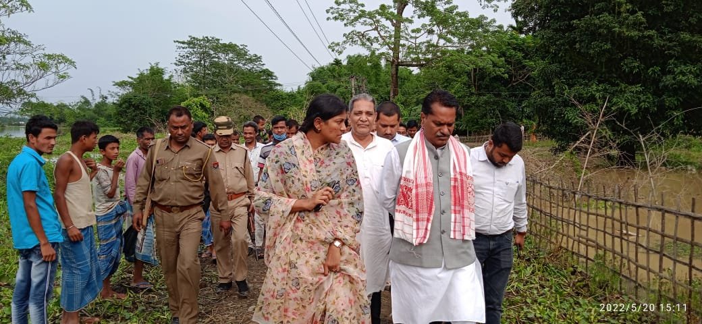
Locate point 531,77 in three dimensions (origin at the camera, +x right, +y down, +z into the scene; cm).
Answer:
(1168, -544, 2850)

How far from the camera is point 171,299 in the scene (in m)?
3.91

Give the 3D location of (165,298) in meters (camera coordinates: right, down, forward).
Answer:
(-1.99, 1.46, 4.72)

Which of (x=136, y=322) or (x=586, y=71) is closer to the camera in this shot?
(x=136, y=322)

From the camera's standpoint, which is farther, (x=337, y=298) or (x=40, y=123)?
(x=40, y=123)

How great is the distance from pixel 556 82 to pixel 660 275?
51.1 ft

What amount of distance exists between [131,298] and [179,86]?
42.1 metres

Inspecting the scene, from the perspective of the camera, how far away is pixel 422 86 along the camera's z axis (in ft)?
113

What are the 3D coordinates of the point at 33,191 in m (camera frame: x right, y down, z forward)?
(-2.33, 0.22, 3.23)

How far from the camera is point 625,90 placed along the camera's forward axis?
53.1 ft

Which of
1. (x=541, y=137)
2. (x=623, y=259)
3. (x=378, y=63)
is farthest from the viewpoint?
(x=541, y=137)

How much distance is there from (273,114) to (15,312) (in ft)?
108

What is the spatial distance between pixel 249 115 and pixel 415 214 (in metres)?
29.9

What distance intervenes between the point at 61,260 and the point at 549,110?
61.4 feet

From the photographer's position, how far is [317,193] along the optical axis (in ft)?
8.58

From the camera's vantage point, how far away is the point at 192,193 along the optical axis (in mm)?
3770

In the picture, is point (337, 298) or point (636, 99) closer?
point (337, 298)

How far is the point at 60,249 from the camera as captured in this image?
3621mm

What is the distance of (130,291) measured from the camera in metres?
4.84

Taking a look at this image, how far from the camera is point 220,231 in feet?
16.3

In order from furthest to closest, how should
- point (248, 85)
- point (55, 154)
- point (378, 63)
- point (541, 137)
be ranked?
point (248, 85)
point (541, 137)
point (378, 63)
point (55, 154)

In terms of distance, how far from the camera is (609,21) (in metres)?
15.5

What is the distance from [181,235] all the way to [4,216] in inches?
251
